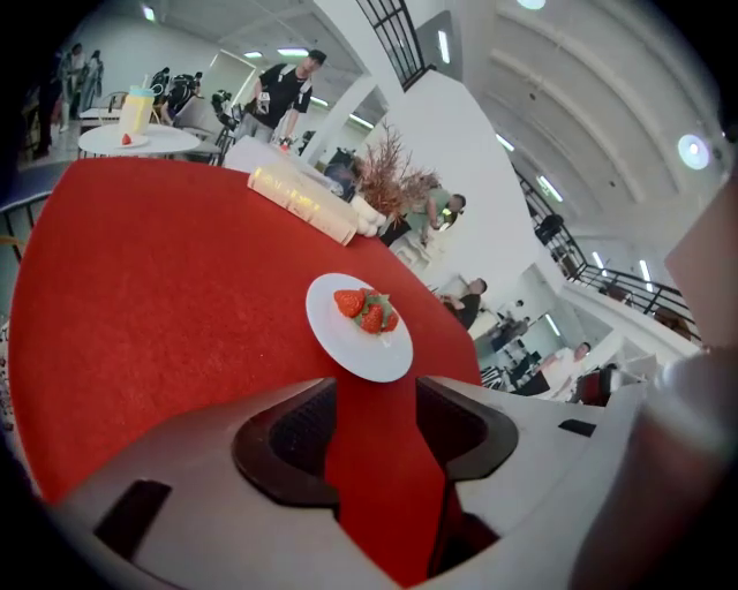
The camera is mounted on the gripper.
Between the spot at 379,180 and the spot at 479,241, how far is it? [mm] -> 2826 mm
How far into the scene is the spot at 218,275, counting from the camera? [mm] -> 121 mm
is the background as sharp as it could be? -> no, it's a bit soft
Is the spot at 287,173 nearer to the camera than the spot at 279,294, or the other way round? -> The spot at 279,294
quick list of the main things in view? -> Strawberries on a white plate, a red table, a long pale box, a dried plant, a small white table with a yellowish jar, several people and the gripper's jaws.
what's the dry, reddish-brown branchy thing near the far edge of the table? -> looks like a dried plant
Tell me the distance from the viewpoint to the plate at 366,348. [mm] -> 183 mm
